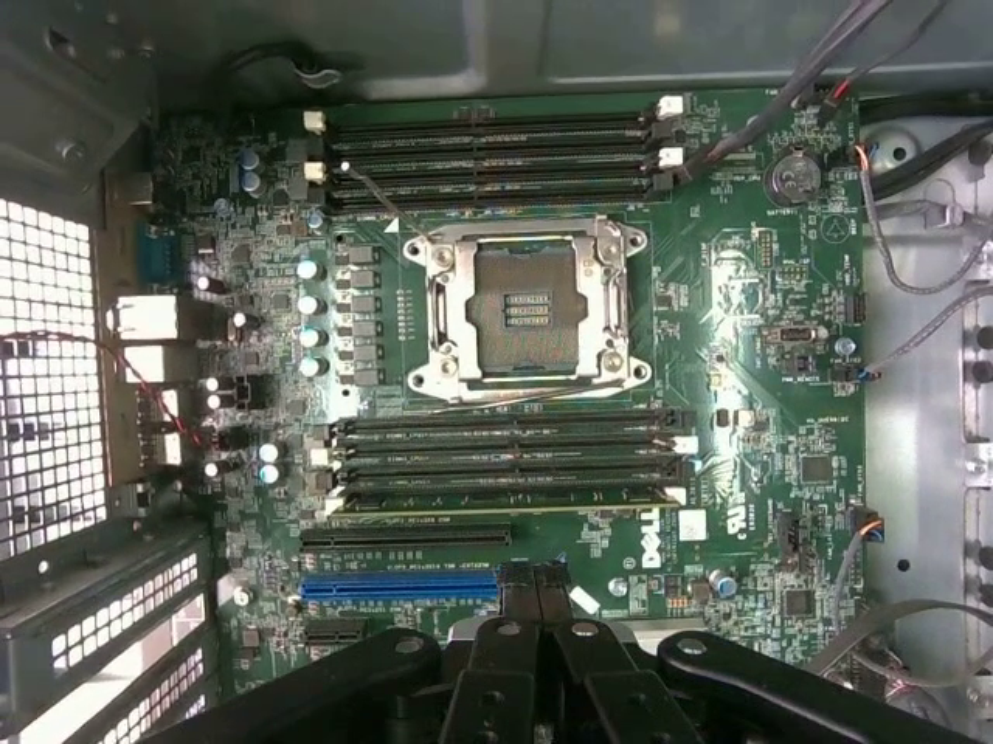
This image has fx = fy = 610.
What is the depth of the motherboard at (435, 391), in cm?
25.8
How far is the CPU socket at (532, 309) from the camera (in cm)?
25.7
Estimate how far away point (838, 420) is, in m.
0.262
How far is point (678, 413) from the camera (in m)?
0.259
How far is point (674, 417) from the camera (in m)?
0.258
